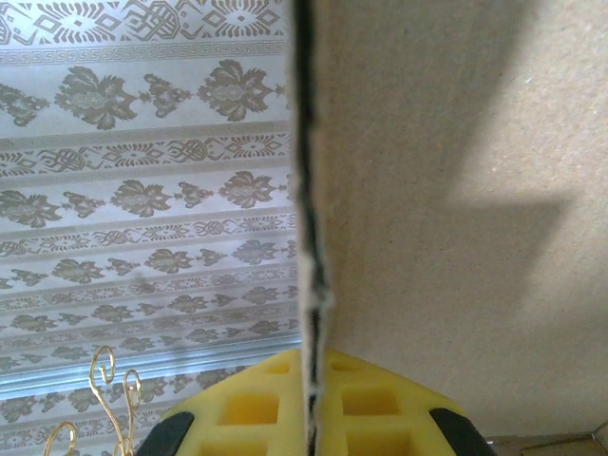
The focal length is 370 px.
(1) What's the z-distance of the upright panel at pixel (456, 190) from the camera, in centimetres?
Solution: 10.7
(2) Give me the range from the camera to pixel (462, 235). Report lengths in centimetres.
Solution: 11.8
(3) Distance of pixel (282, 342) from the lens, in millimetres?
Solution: 862
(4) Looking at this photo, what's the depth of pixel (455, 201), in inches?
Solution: 4.3
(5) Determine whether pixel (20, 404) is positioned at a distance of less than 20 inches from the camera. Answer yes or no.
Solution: no
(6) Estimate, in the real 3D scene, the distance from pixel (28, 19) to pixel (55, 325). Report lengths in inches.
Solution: 22.2
